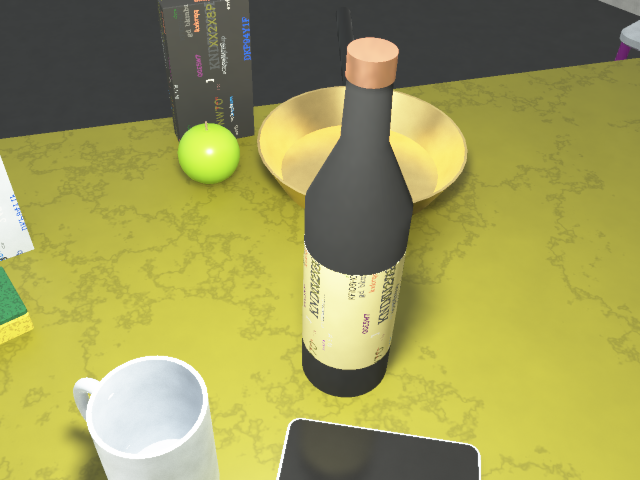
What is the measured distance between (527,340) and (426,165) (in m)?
0.267

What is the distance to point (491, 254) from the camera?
701 millimetres

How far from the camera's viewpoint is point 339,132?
33.43 inches

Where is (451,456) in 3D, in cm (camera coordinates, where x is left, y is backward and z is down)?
(-10.3, -52.3, 16.9)

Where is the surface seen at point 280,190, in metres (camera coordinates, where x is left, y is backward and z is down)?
(0.045, -0.768, -0.057)

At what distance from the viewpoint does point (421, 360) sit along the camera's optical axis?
599 mm

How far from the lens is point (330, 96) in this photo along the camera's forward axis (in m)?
0.850

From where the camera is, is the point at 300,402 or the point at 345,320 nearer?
the point at 345,320

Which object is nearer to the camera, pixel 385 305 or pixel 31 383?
pixel 385 305

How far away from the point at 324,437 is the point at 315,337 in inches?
3.14

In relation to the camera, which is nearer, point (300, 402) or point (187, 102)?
point (300, 402)

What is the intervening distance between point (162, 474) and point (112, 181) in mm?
431

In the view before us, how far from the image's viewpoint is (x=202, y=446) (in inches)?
17.33

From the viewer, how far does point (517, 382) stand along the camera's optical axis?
585 millimetres

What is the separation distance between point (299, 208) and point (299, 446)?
296 millimetres

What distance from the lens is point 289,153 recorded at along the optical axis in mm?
813

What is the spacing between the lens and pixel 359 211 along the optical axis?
43.5 cm
